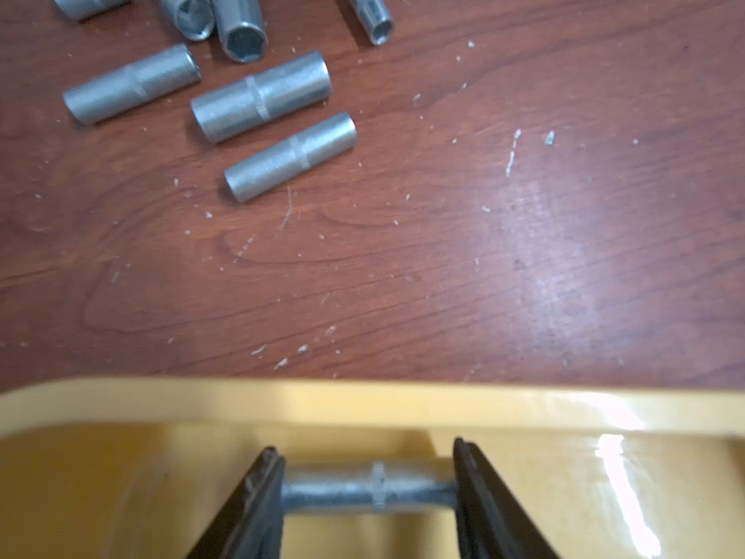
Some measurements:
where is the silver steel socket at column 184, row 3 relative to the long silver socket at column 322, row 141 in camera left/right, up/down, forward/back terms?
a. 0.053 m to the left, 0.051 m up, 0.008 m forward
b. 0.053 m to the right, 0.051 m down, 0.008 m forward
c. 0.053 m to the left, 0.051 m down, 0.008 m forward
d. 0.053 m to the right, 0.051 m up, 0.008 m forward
a

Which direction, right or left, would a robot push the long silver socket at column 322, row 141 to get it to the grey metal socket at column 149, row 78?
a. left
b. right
a

